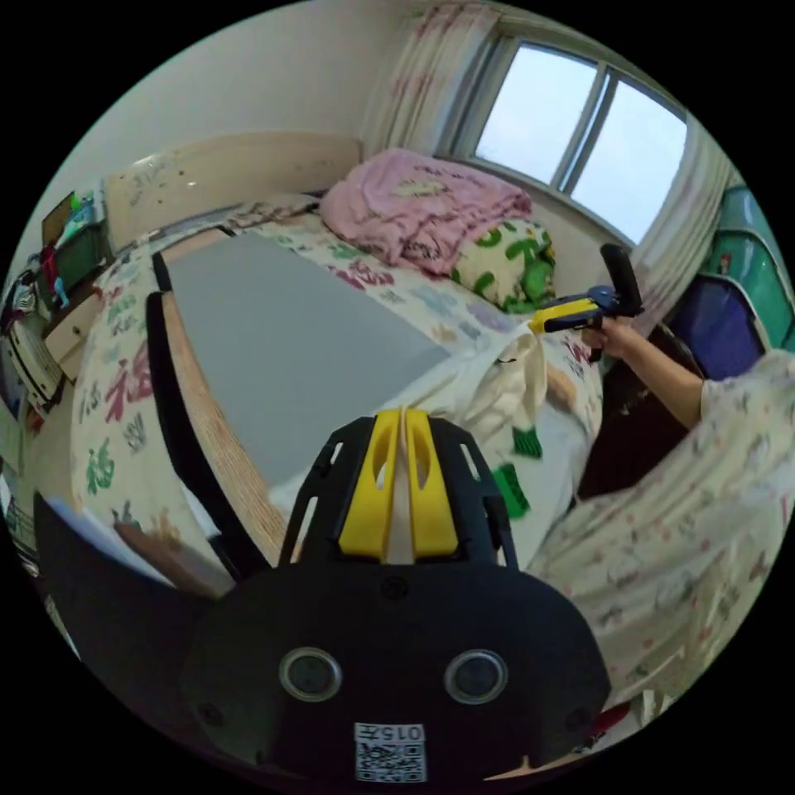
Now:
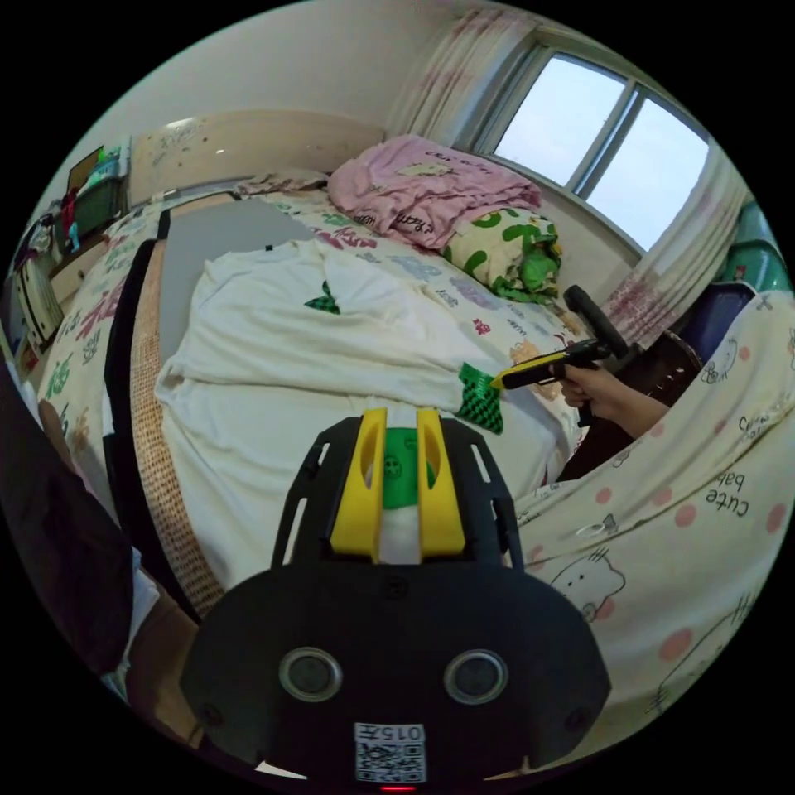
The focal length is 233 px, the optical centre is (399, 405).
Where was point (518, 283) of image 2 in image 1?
[522, 295]
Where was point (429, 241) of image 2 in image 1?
[438, 266]
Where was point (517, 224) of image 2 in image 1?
[517, 240]
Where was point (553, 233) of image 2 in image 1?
[547, 240]
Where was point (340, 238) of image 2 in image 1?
[358, 276]
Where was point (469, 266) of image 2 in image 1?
[478, 286]
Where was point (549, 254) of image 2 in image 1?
[544, 258]
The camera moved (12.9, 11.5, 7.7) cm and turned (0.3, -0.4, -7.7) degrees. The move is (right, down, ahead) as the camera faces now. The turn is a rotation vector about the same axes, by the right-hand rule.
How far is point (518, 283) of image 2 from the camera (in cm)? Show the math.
Same point in image 1: (522, 295)
Lens distortion: too large to triangulate
Depth by eye: about 93.4 cm
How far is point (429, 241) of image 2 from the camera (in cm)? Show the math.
Same point in image 1: (438, 266)
Lens distortion: too large to triangulate
Depth by eye: about 82.9 cm
